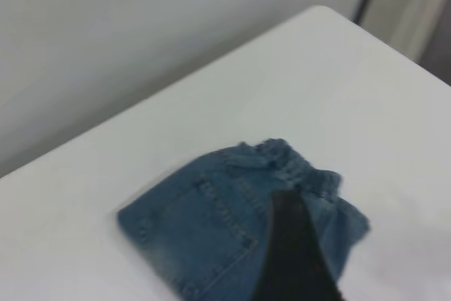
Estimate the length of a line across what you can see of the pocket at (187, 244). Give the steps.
Physical size ≈ 12.2 cm
Opposite edges: (155, 269), (231, 212)
Size in the image = √((231 − 155)² + (269 − 212)²) = 95 px
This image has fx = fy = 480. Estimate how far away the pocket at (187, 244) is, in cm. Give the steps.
Depth = focal length × physical size / size in the image = 480 × 12.2 / 95 = 61.6 cm
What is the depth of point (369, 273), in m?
0.66
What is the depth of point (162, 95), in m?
0.85
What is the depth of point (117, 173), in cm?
73.1
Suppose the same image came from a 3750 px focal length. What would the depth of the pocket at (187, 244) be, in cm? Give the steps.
Depth = focal length × physical size / size in the image = 3750 × 12.2 / 95 = 481.6 cm
